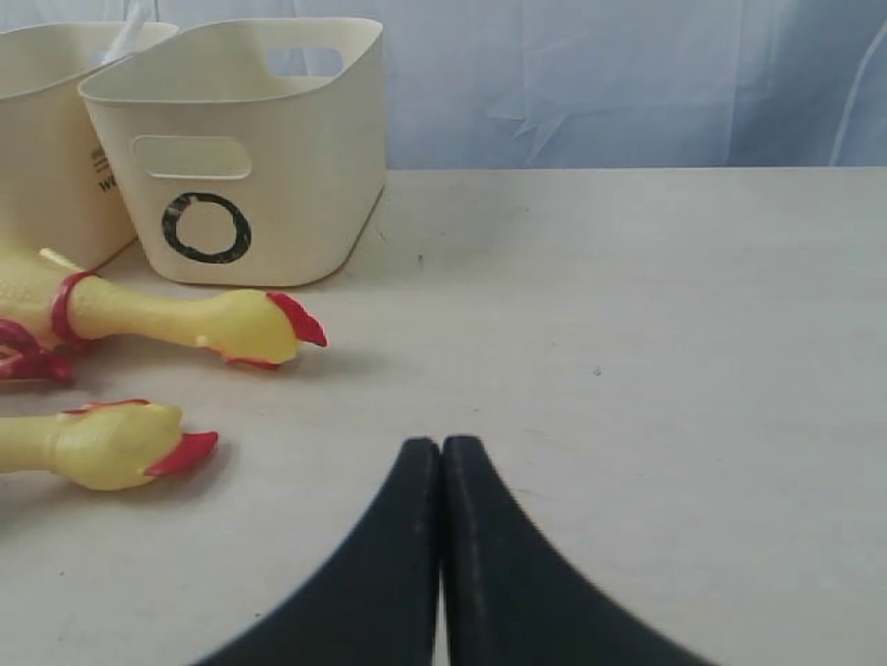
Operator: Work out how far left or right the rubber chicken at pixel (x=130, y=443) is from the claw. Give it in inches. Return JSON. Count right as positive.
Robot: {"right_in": -6.0}
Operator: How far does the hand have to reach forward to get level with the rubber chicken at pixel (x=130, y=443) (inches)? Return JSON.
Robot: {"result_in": 7.8}
